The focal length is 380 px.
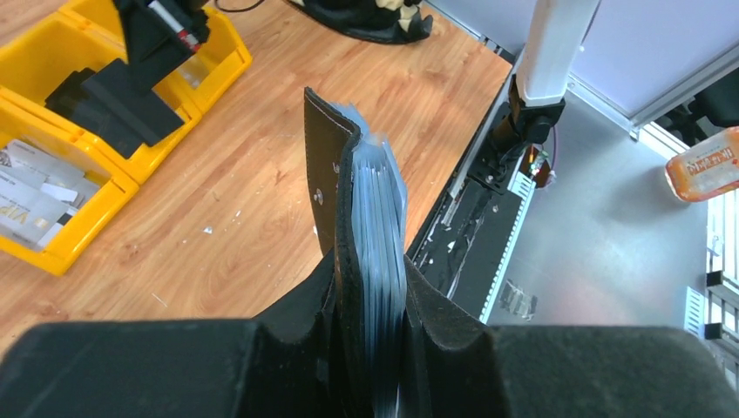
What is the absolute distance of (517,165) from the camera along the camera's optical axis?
26.05 inches

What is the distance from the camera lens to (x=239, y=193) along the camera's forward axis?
48.7cm

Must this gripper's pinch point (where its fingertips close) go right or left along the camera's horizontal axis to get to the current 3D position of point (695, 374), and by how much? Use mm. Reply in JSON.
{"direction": "right", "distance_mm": 28}

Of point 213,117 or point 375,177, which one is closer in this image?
point 375,177

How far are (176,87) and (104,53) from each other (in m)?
0.091

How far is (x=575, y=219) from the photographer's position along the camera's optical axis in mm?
653

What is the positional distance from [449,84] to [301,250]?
42.0cm

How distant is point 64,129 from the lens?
0.375 metres

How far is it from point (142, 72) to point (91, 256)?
0.207 m

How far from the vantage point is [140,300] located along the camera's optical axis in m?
0.407

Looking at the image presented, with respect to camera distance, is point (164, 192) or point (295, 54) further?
point (295, 54)

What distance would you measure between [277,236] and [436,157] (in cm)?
28.6

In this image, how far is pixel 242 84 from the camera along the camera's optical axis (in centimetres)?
55.4

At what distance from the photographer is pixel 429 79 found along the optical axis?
67.9cm

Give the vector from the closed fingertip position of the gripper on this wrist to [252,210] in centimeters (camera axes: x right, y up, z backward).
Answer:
(-15.9, 2.2, -33.5)

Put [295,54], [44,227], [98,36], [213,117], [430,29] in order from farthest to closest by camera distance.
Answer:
[430,29]
[295,54]
[213,117]
[98,36]
[44,227]

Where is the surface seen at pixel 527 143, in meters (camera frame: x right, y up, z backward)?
(0.241, 0.111, -0.597)

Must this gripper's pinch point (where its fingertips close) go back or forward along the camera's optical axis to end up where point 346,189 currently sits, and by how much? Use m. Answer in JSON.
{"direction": "back", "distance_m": 0.052}

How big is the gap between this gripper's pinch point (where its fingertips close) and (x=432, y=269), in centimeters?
39.5

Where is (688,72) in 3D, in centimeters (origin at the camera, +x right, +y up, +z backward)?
(59.6, 26.7, -70.8)

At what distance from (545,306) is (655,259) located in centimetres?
28.3

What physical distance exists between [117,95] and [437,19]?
0.601 meters

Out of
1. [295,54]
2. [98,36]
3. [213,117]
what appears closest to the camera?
[98,36]

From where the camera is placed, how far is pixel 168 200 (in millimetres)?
457

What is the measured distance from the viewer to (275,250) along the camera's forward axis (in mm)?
474

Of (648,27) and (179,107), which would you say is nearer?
(179,107)

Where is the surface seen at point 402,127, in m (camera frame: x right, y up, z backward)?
(0.042, 0.139, -0.615)
